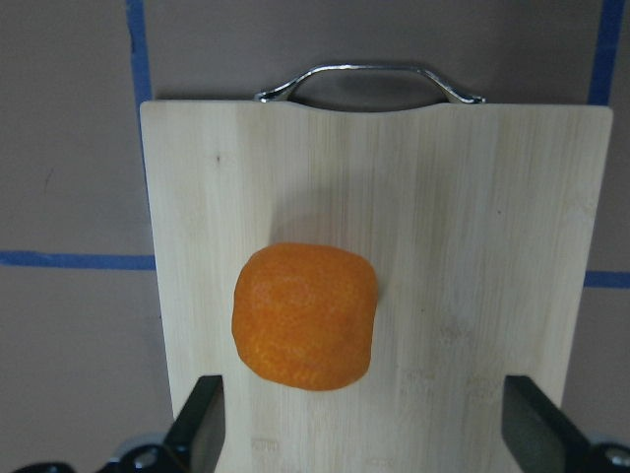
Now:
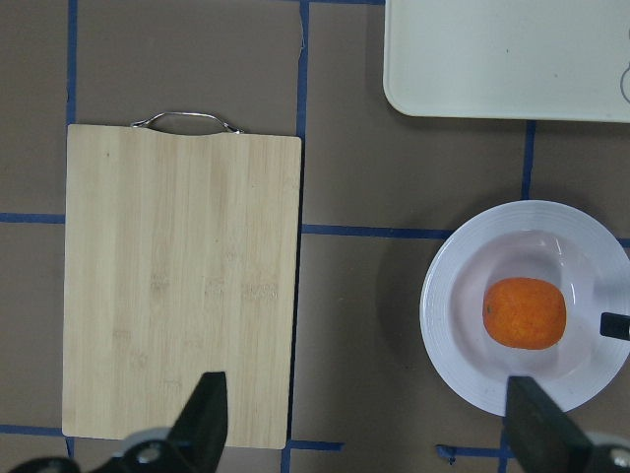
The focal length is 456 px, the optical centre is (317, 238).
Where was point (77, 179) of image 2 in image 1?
[168, 204]
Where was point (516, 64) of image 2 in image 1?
out of view
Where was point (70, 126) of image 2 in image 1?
[144, 106]
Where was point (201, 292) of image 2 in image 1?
[392, 389]
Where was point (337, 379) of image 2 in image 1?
out of view
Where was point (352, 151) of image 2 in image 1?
out of view
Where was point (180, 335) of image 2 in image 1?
[357, 449]
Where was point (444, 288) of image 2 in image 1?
out of view
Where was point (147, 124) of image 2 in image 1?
[286, 93]
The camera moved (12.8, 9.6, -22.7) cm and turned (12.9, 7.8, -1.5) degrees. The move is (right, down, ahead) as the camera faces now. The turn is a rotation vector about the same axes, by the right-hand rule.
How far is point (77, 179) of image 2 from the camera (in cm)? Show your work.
In image 1: (168, 204)
Lens distortion: small
Without the rotation = (168, 204) rotated by (-12.9, -7.8, 1.5) degrees = (94, 303)
Shift in y = 303 − 179 = 124 px
Pixels from centre = 303 − 238 = 65 px
Depth = (focal length × move down − pixels from centre × move ahead) / shift = (456 × 9.6 − 65 × (-22.7)) / 124 = (4377.6 − (-1475.5)) / 124 = 5853.1 / 124 = 47.2 cm
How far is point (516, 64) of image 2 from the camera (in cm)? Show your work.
In image 1: out of view, so can't triangulate
Depth ≈ 47.2 cm
